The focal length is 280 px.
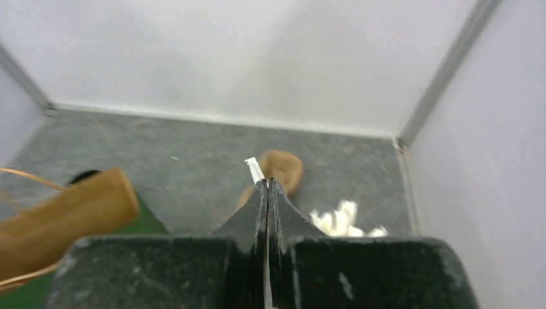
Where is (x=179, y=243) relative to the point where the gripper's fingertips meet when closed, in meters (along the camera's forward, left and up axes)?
(-0.116, 0.010, 0.006)

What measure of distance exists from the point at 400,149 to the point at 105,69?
0.892m

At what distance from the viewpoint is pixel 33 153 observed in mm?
801

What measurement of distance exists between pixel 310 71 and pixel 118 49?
520 millimetres

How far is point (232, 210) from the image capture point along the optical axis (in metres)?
0.693

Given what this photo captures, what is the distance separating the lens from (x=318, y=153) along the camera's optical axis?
0.797m

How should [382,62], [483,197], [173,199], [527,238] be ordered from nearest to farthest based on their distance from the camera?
[527,238] → [483,197] → [382,62] → [173,199]

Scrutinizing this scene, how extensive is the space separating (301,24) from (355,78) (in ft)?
0.646

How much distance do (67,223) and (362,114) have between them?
0.730 metres

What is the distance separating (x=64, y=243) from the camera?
481mm

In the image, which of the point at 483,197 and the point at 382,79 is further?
the point at 382,79

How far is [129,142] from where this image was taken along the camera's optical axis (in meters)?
0.825

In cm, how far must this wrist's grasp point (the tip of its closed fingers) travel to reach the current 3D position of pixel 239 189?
58.9

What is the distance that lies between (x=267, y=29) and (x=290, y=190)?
1.245 ft

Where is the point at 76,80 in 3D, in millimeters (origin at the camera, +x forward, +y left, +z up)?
(853, 605, 231)

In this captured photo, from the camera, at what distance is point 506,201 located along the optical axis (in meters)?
0.445

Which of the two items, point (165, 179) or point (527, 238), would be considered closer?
point (527, 238)

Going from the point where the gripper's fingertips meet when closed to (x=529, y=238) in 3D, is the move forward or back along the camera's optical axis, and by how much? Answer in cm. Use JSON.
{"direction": "forward", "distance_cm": 24.8}

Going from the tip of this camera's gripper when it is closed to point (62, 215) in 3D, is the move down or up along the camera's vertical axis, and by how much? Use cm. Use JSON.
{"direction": "down", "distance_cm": 8.1}

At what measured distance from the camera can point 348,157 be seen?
791 millimetres

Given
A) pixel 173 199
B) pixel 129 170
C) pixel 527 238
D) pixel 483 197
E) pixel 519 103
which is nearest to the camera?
pixel 527 238

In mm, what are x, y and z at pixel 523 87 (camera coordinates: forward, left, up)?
(436, -397, 107)

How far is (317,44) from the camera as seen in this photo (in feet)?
2.157

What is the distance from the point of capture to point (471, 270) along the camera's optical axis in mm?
509

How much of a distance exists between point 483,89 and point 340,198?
378 mm

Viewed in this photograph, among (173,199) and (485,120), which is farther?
(173,199)

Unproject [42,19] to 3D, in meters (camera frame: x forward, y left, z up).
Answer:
(0.706, 0.585, 0.348)
